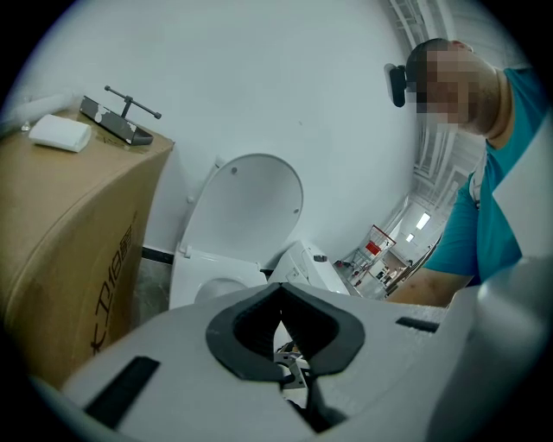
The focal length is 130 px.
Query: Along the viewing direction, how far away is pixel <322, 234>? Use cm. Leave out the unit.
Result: 118.8
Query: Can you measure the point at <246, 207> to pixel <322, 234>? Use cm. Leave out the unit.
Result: 96.2
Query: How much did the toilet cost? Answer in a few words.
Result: Can't tell from the photo.
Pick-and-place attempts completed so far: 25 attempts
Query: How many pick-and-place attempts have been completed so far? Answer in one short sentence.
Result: 25 attempts have been completed so far.
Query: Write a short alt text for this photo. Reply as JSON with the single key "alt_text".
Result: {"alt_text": "Wrist-camera view of a black gripper in front of a white toilet with its lid up, with a cardboard box on the left and a person on the right."}
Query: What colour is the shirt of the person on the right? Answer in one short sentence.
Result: The shirt is teal blue.
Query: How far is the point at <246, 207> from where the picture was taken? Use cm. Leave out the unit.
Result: 40.8
